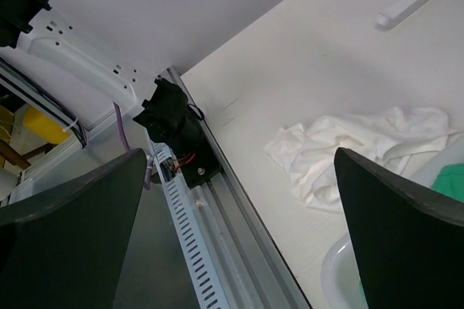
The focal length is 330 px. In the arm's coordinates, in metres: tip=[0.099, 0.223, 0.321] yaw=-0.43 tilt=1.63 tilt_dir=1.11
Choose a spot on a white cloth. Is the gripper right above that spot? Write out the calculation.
White cloth: at (388, 136)
Where the gripper would land: (349, 288)
Error right in the picture ≈ 0.080 m
Error up in the picture ≈ 0.190 m
Picture right, in the arm's axes = (cos(yaw), sin(yaw)) = (cos(-0.43), sin(-0.43)) = (0.909, -0.417)
Picture up, in the arm's axes = (-sin(yaw), cos(yaw)) = (0.417, 0.909)
Move = error right * picture right + error up * picture up = 0.080 * (0.909, -0.417) + 0.190 * (0.417, 0.909) = (0.152, 0.139) m
Goal = tip + move = (0.099, 0.223) + (0.152, 0.139) = (0.251, 0.362) m
Length of the move = sqrt(0.152^2 + 0.139^2) = 0.206 m
Lined up (within 0.02 m)? 0.206 >= 0.02, so no
